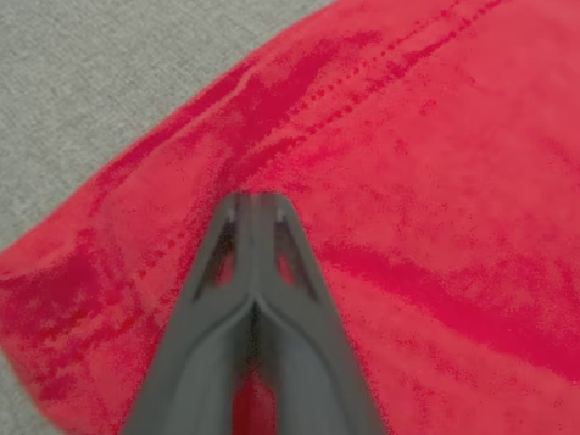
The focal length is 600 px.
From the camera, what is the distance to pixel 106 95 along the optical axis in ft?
0.557

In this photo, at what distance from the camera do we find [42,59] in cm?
17.7

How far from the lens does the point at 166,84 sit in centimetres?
17.4

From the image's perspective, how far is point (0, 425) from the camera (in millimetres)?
119

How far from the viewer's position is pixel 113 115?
0.165 metres

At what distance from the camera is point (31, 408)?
4.76 inches
